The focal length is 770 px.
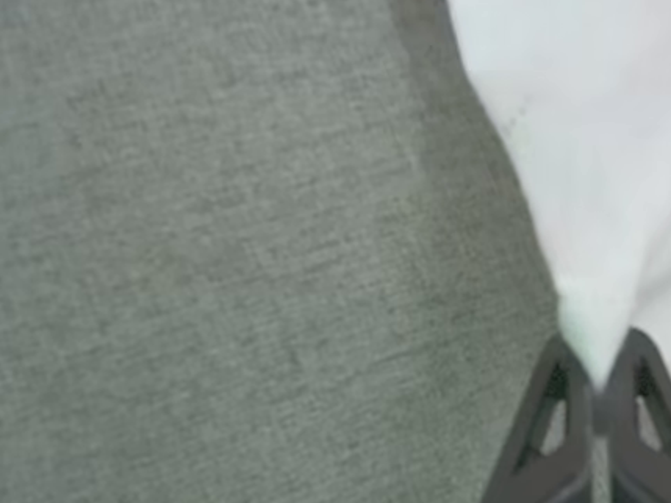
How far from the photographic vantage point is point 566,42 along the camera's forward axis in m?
0.128

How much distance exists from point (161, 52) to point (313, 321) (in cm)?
5.5

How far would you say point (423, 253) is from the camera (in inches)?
5.40

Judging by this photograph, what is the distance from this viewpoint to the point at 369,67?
0.146m

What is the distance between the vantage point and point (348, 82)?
145mm

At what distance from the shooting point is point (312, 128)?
0.472 feet

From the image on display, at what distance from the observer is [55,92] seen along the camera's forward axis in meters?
0.149

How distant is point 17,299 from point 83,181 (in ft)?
0.069

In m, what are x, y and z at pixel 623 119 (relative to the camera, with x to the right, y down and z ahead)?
(0.046, -0.022, 0.121)

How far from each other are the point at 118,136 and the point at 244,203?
0.024 m

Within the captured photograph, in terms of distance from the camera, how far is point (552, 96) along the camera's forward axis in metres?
0.125

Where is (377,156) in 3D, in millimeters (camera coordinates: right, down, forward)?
(7, -17, 142)

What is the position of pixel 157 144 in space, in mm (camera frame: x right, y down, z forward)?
(-29, -18, 146)

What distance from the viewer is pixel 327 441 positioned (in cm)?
13.3

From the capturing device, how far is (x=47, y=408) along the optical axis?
0.137 metres

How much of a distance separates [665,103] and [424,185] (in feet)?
0.148
